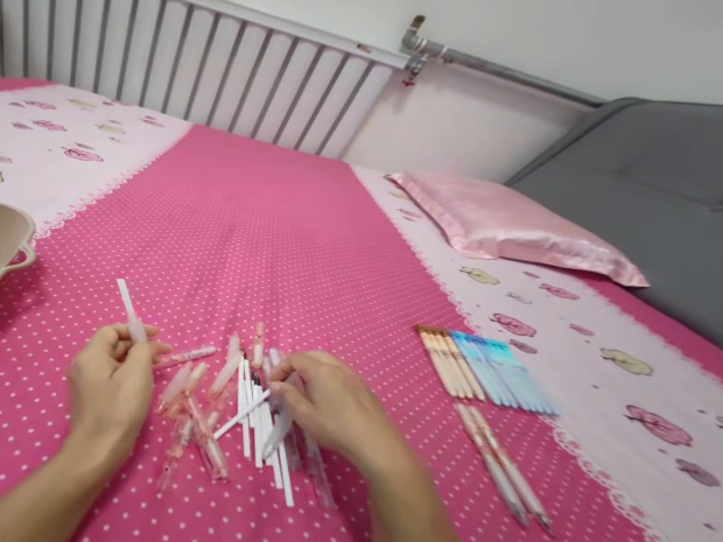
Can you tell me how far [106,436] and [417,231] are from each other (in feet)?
3.286

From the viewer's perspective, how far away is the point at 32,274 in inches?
12.11

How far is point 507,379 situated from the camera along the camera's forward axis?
1.880ft

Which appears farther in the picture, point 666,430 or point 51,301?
point 666,430

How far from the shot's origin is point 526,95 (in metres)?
1.723

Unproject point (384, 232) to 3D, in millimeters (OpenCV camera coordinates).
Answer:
(43, -122, 978)

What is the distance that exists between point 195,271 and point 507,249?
0.878 metres

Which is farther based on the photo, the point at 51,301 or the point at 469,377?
the point at 469,377

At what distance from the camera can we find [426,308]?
0.680m

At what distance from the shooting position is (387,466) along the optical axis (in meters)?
0.240

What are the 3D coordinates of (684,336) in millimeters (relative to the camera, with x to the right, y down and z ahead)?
(647, 189, 1087)

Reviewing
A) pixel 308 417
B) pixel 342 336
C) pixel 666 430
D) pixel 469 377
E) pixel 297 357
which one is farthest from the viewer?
pixel 666 430

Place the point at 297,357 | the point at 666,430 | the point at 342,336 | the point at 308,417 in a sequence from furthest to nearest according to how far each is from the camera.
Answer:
the point at 666,430 > the point at 342,336 > the point at 297,357 > the point at 308,417

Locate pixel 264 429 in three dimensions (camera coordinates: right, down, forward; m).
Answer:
(-0.081, 0.181, 0.305)

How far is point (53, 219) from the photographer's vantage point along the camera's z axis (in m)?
0.408

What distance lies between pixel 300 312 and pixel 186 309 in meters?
0.155

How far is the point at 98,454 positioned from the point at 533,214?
4.229 ft

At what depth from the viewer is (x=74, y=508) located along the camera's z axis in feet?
0.500

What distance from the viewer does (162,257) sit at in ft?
1.498

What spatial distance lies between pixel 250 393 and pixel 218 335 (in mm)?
92

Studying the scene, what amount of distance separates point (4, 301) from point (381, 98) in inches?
66.68

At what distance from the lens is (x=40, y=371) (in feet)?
0.758
